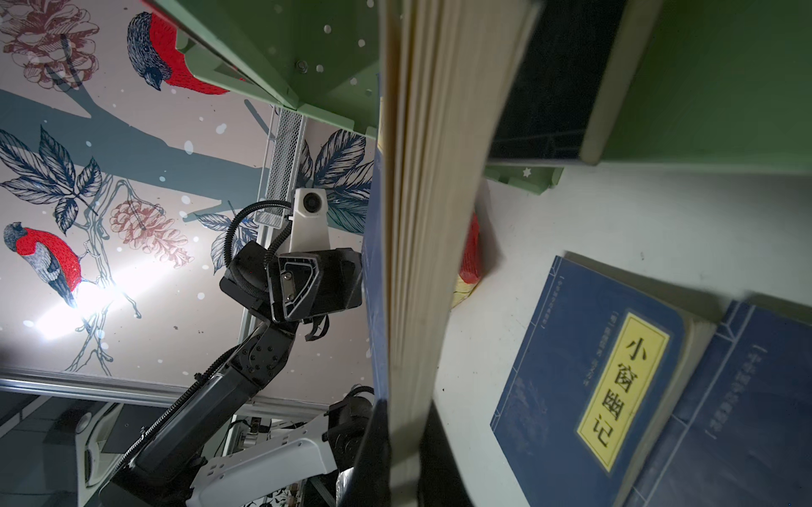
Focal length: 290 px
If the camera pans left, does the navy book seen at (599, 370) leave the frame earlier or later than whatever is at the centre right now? earlier
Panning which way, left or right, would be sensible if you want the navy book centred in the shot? right
